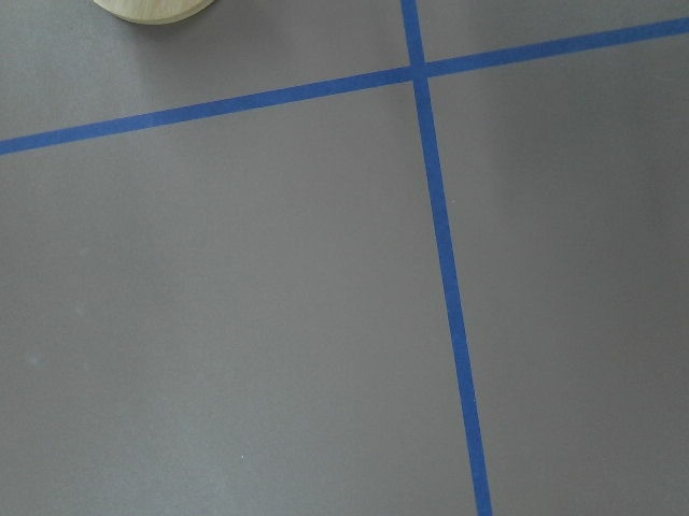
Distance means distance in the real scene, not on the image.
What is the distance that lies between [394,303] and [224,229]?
0.130 m

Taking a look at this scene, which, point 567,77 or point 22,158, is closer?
point 567,77

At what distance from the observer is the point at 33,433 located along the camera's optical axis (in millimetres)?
372

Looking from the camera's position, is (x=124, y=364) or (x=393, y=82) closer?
(x=393, y=82)

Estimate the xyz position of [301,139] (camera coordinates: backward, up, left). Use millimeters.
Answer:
(-344, 83, 29)

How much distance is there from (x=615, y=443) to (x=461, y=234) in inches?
6.89

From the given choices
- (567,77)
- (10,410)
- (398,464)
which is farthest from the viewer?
(10,410)

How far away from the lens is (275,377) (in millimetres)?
354

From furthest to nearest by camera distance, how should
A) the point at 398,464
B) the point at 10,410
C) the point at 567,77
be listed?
the point at 10,410, the point at 398,464, the point at 567,77

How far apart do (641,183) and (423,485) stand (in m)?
0.251

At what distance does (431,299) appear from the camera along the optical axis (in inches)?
13.46

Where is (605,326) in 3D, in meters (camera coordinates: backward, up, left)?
(-0.333, -0.044, -0.174)

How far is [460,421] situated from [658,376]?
13.4cm

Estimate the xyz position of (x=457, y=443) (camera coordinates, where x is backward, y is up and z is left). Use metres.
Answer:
(-0.346, -0.127, -0.078)

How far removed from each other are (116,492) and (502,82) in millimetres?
401

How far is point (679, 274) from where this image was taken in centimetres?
32.7

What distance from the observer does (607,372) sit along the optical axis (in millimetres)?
334

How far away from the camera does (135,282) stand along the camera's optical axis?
0.360 metres

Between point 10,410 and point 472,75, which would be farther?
point 10,410

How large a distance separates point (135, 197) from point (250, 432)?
18.8 centimetres

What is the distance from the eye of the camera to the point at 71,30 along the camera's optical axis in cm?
35.5

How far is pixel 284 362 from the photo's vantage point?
353mm

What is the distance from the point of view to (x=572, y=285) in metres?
0.333
